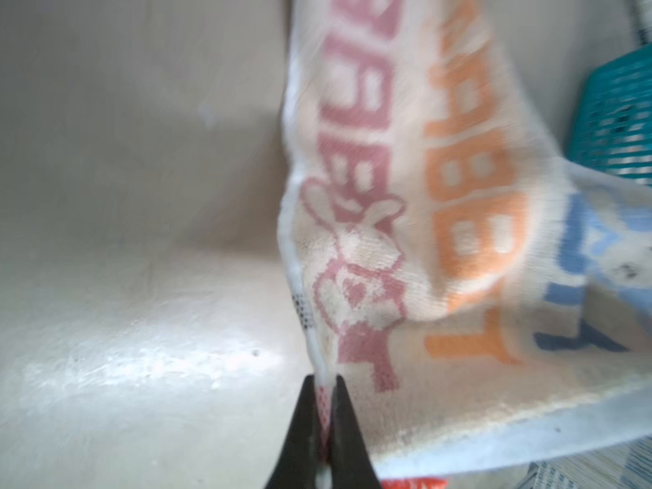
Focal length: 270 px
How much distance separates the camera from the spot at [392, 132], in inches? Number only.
6.0

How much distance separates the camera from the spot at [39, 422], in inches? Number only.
4.2

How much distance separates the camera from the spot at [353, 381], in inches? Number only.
4.2

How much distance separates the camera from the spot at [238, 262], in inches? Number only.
5.4

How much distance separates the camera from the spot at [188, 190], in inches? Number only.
4.7

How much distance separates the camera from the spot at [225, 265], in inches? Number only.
5.3

